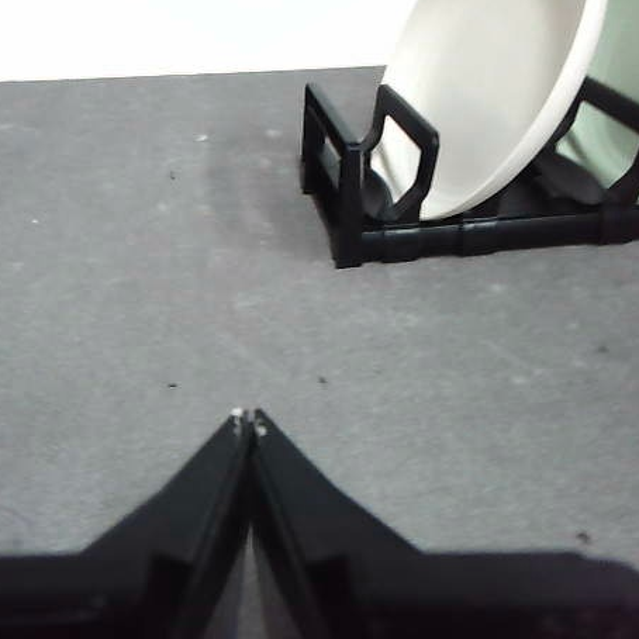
how much to move the arm left or right and up or down so it lines up with the plate at <493, 54>
Answer in cm. Number only. Count right and up as positive.
(+15.8, +7.7)
From the tips of the fingers, how far forward along the approach axis is the rack at <555, 203> (cm)? Number only.
30.6
Along the approach direction, how far is the plate at <493, 54> past the fingertips (cm)? Number only.
32.9
Do we move right or left to line up with the rack at <555, 203>?
right
